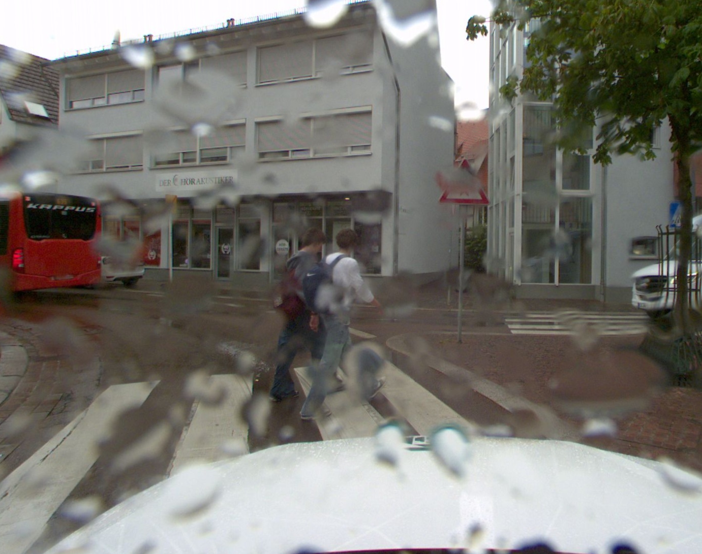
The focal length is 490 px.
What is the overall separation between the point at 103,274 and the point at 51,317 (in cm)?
193

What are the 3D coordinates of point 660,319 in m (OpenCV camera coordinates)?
(4.04, 0.55, 5.95)

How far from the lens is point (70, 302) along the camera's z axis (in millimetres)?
15193

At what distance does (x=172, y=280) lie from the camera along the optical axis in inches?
847

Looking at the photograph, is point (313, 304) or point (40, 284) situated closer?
point (313, 304)

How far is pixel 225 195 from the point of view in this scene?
18.7 m

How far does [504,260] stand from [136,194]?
47.9ft

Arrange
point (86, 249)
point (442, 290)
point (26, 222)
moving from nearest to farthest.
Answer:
point (26, 222), point (86, 249), point (442, 290)

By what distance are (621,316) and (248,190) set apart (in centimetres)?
1295

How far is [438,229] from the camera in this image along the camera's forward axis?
69.8 ft

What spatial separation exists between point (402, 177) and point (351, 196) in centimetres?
203

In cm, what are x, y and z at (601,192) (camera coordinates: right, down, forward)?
(799, -264, 1454)

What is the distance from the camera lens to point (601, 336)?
26.5ft

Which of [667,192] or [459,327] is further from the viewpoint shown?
[667,192]

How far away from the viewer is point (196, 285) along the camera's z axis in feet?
63.0

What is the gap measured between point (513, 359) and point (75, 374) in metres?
5.69

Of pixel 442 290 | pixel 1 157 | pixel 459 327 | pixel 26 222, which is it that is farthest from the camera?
pixel 1 157

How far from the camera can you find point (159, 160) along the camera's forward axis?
1730 centimetres

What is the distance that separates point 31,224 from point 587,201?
1667cm

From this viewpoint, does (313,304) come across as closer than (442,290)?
Yes

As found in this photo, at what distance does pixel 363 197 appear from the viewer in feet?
55.0

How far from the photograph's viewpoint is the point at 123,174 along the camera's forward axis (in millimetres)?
21163

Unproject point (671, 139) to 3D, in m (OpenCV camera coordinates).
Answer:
(4.19, -1.76, 5.83)
